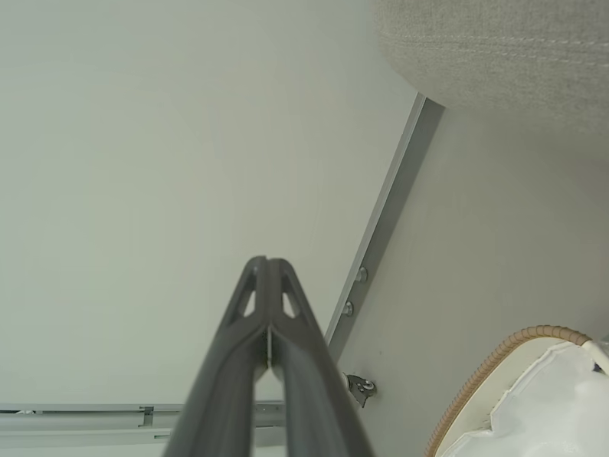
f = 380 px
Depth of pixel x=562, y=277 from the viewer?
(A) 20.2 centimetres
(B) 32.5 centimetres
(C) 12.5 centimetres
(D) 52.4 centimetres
D
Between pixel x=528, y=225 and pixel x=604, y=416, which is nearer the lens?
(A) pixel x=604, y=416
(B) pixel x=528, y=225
A
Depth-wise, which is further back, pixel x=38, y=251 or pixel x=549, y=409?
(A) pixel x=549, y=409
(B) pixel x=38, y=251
B
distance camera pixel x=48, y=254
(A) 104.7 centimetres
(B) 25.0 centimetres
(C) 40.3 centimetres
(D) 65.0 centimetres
D
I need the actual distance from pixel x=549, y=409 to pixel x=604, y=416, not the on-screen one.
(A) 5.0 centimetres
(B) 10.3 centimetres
A
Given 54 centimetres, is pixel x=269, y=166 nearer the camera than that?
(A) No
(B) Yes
A
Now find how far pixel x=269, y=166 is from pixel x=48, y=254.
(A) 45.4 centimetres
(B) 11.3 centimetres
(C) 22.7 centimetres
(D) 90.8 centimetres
A
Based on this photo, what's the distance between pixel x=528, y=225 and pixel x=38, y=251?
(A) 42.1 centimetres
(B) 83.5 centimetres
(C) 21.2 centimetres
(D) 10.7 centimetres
B
